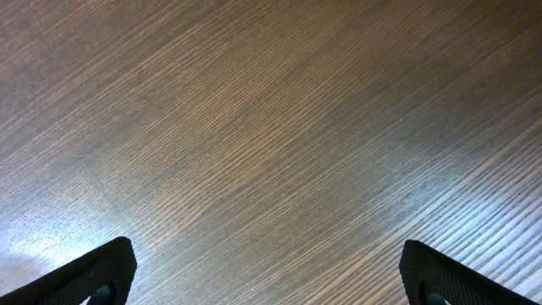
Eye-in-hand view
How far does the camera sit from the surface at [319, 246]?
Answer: approximately 24.7 cm
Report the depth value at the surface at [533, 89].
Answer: approximately 25.3 cm
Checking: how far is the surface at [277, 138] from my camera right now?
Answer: approximately 24.7 cm
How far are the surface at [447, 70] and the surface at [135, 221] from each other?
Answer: approximately 31.6 cm
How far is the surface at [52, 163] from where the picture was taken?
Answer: approximately 24.5 cm
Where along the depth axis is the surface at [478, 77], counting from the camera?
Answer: approximately 25.2 cm
